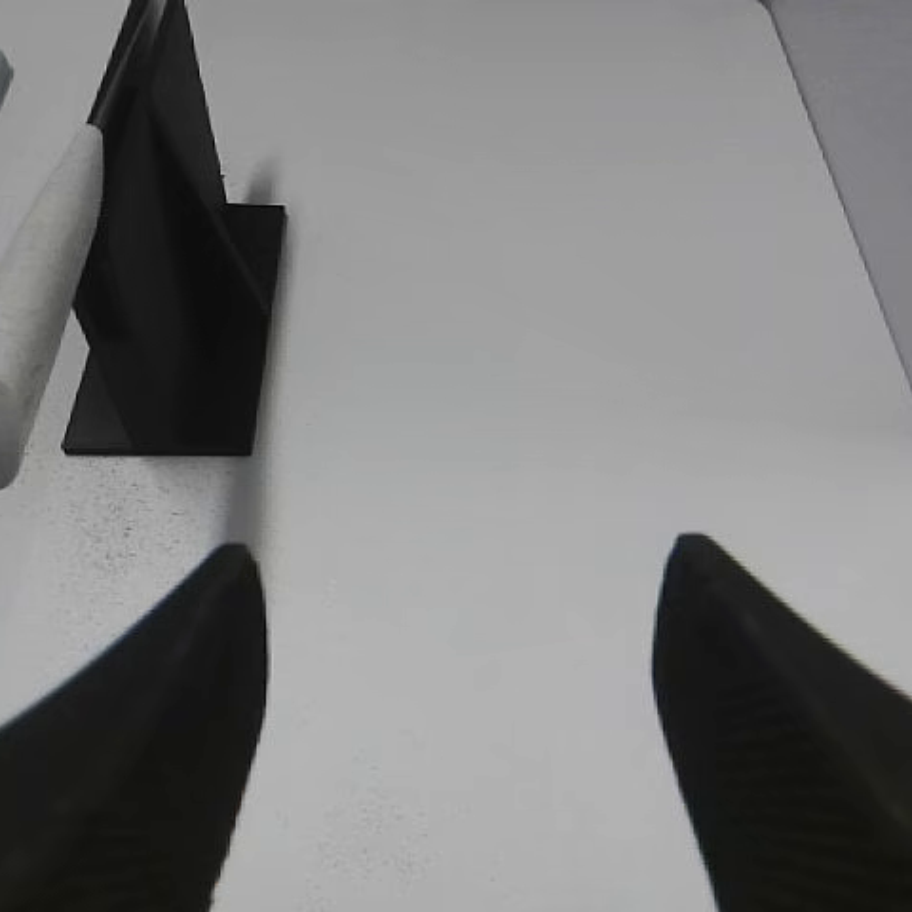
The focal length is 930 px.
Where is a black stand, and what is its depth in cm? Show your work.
Location: (175, 295)
Edges: (163, 455), (196, 61)
Size in the image = sqrt((196 - 163)^2 + (455 - 61)^2) = 395 px
Actual size: about 17.4 cm
Distance from the camera = focal length * actual size / size in the image = 930 * 17.4 / 395 = 41.0 cm
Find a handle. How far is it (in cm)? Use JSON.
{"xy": [14, 337], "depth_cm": 24.5}
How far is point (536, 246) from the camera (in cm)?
48.6
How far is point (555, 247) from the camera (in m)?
0.49
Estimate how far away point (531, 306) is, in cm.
46.1
